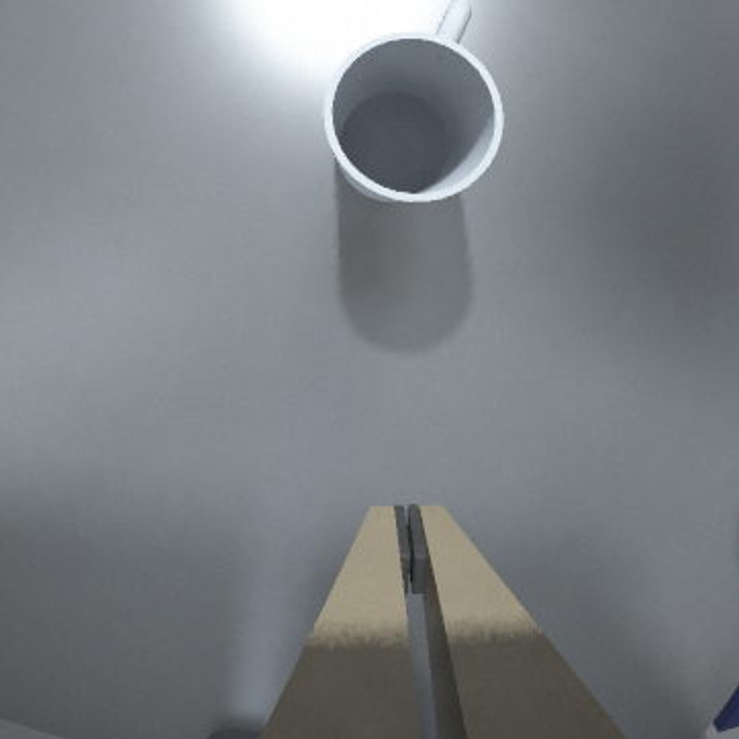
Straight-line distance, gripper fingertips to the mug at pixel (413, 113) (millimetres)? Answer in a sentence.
From the fingertips, the distance to the mug at pixel (413, 113) comes to 236 mm.
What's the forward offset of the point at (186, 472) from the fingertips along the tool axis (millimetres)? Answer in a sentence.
Depth-wise, along the approach, the point at (186, 472) lies in front of the fingers by 204 mm.
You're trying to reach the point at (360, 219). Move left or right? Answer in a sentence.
For alignment with the point at (360, 219), the direction of travel is left.
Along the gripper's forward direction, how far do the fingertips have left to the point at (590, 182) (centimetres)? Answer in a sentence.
The forward distance from the fingertips along the approach axis to the point at (590, 182) is 20.5 cm.
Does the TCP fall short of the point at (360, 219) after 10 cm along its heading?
yes
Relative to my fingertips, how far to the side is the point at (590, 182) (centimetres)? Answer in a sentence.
Measured left/right from the fingertips, the point at (590, 182) sits 12.6 cm right.
